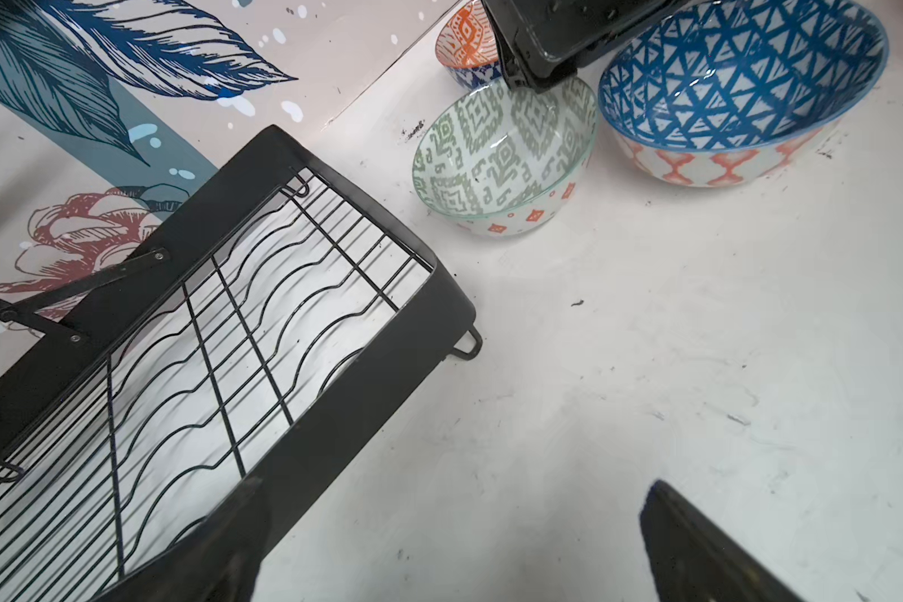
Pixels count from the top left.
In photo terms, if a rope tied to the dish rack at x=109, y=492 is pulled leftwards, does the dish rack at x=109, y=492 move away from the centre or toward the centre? away from the centre
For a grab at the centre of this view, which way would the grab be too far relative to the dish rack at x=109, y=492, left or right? right
